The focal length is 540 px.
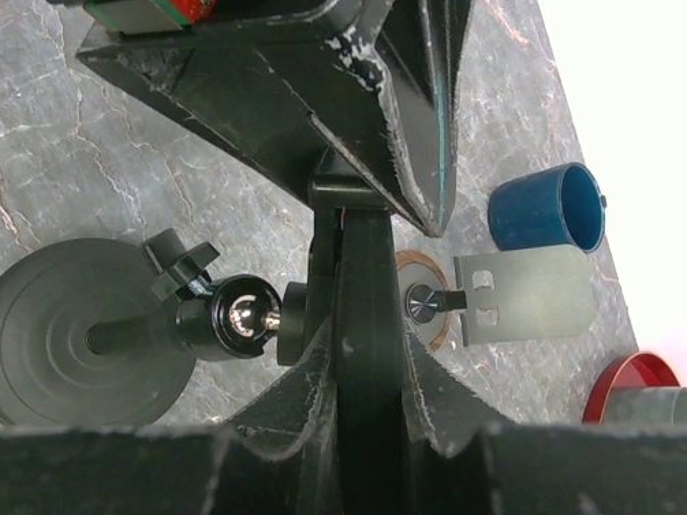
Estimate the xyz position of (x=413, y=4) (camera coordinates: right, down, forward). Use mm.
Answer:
(16, -56, 117)

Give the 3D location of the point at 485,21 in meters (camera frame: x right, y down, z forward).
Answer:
(0.158, -0.263, 0.580)

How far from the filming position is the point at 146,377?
0.315 m

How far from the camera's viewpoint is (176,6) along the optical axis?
88 millimetres

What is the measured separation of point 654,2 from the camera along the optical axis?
59.2cm

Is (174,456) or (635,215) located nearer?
(174,456)

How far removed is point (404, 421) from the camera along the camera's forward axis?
0.253 feet

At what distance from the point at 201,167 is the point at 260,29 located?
289 mm

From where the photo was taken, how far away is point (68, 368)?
29.1 cm

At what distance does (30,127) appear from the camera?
30.1cm

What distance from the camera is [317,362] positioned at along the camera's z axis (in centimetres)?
10.6

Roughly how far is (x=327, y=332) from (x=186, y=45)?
0.067m

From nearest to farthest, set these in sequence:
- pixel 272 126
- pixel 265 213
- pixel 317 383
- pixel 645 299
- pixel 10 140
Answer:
pixel 317 383 < pixel 272 126 < pixel 10 140 < pixel 265 213 < pixel 645 299

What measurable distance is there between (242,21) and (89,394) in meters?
0.269

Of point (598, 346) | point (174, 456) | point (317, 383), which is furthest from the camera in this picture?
point (598, 346)

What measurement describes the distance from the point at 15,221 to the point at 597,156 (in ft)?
2.185

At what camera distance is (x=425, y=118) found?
0.132m

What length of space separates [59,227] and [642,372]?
2.303ft

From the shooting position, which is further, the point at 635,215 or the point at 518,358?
the point at 635,215

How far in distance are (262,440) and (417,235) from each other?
1.362 ft

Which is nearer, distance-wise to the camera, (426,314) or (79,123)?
(79,123)

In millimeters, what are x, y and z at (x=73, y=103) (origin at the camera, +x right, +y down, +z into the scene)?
(-155, -89, 315)

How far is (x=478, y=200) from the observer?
536 millimetres
